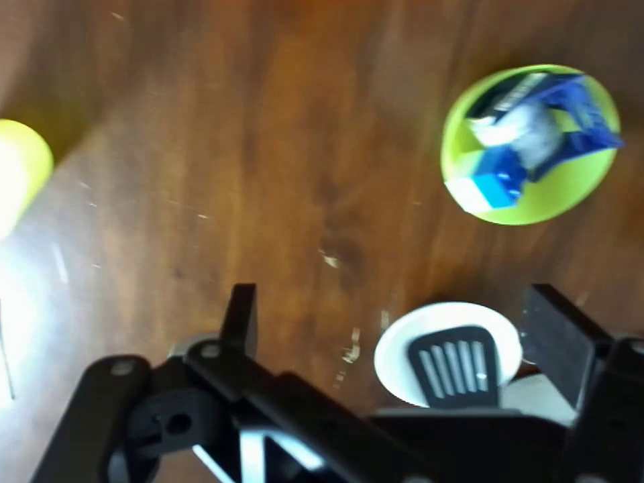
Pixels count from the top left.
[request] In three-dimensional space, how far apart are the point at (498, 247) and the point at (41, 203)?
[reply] 0.413 meters
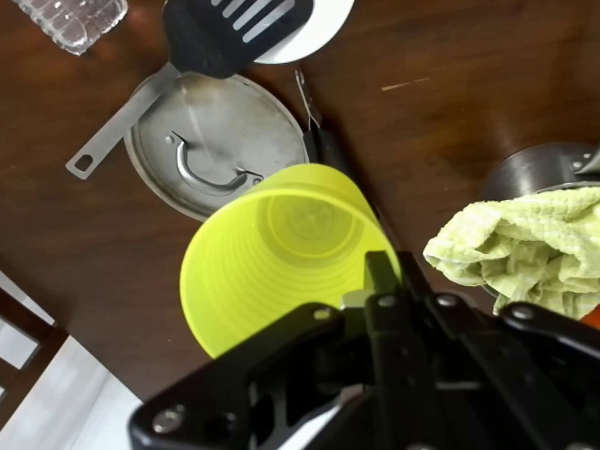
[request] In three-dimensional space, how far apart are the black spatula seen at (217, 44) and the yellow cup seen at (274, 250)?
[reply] 0.188 meters
